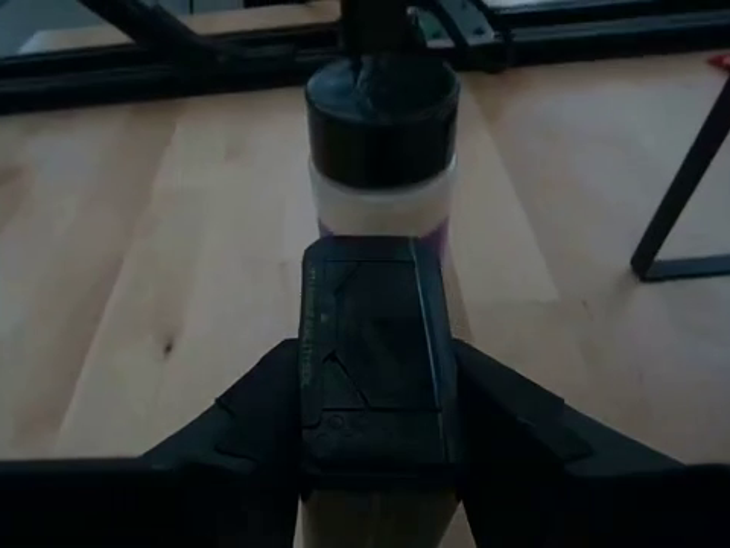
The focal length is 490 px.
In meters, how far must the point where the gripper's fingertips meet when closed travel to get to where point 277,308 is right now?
0.14

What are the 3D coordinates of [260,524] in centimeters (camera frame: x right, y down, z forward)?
(-1.3, 3.2, 6.2)

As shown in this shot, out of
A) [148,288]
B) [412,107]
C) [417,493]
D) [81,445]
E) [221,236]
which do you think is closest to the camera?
[417,493]

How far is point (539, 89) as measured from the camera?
0.37 meters

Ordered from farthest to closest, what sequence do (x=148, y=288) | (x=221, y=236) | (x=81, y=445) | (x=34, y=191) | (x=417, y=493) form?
(x=34, y=191) → (x=221, y=236) → (x=148, y=288) → (x=81, y=445) → (x=417, y=493)

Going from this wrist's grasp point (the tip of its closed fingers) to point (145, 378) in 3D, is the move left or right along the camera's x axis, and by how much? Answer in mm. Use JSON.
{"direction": "left", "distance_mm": 99}

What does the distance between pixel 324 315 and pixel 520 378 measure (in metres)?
0.04

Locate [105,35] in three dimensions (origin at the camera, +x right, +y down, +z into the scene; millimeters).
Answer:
(-269, -247, 491)

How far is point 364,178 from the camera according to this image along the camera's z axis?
0.14 m

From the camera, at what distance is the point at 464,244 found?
263 mm

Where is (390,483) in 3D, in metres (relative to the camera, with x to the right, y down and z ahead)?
(0.004, 0.032, 0.075)

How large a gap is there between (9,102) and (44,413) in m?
0.32

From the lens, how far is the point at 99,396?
206 mm

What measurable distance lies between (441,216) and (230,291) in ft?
0.42

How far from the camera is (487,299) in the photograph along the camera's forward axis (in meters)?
0.24

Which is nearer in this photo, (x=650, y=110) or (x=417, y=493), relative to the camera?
(x=417, y=493)

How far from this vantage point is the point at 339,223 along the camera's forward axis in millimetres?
157

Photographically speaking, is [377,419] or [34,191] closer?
[377,419]

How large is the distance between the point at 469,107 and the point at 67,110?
32.8 centimetres

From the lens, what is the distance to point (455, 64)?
38.5 cm

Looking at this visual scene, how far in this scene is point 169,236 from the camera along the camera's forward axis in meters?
0.28

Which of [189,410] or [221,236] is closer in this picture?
[189,410]

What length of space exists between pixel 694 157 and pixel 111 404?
253mm

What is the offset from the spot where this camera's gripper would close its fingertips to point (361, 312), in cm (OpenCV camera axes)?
(-0.2, -1.1, -1.5)

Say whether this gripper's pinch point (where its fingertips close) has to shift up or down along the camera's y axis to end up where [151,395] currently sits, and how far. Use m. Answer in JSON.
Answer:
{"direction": "down", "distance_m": 0.033}

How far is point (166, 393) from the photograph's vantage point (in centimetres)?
20.7

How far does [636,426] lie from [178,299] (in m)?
0.21
